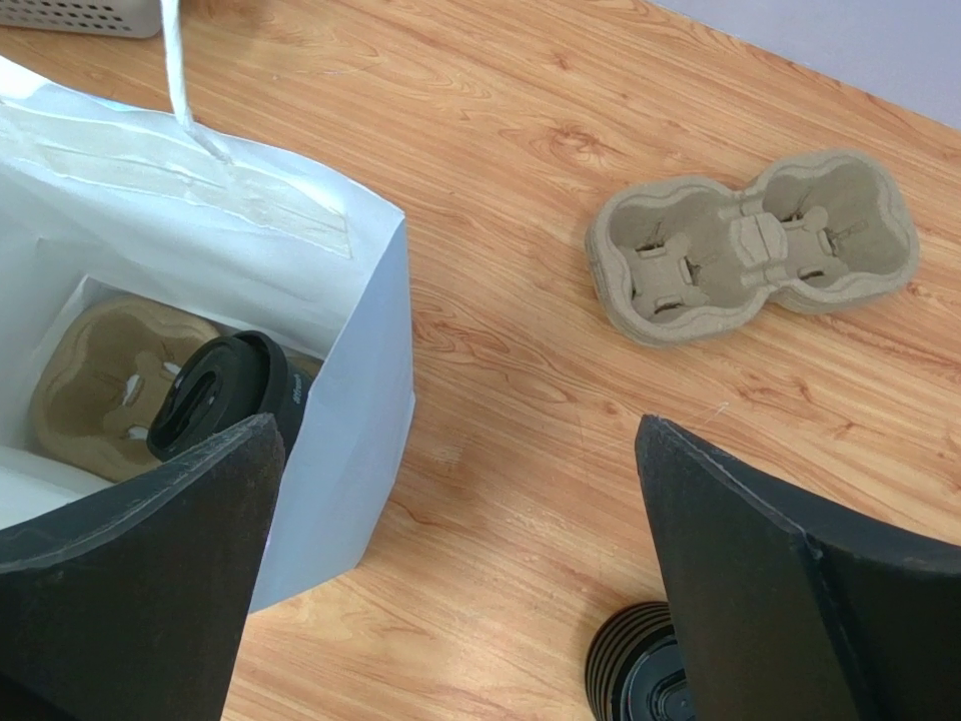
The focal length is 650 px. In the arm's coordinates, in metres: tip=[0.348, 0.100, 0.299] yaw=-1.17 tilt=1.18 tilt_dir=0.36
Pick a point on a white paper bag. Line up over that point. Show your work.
White paper bag: pixel (26, 191)
Where the gripper would land: (427, 513)
Error right in the picture ≈ -0.179 m
Error up in the picture ≈ 0.123 m
Picture right, in the arm's axes = (cos(yaw), sin(yaw)) = (cos(-1.17), sin(-1.17)) = (0.390, -0.921)
Picture up, in the arm's axes = (-sin(yaw), cos(yaw)) = (0.921, 0.390)
Move = error right · picture right + error up · picture up = -0.179 · (0.390, -0.921) + 0.123 · (0.921, 0.390) = (0.043, 0.213) m
Target = tip + move = (0.348, 0.100) + (0.043, 0.213) = (0.391, 0.313) m
Length of the move = √(0.043² + 0.213²) = 0.217 m
Lined up before the move (within 0.02 m)? 0.217 ≥ 0.02, so no
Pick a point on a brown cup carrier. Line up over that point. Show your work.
Brown cup carrier: pixel (703, 248)
Where the gripper would land: (427, 513)
Error right in the picture ≈ 0.184 m
Error up in the picture ≈ 0.172 m
Picture right, in the arm's axes = (cos(yaw), sin(yaw)) = (cos(-1.17), sin(-1.17)) = (0.390, -0.921)
Picture up, in the arm's axes = (-sin(yaw), cos(yaw)) = (0.921, 0.390)
Move = error right · picture right + error up · picture up = 0.184 · (0.390, -0.921) + 0.172 · (0.921, 0.390) = (0.230, -0.102) m
Target = tip + move = (0.348, 0.100) + (0.230, -0.102) = (0.578, -0.002) m
Length of the move = √(0.230² + (-0.102)²) = 0.252 m
Lined up before the move (within 0.02 m)? 0.252 ≥ 0.02, so no
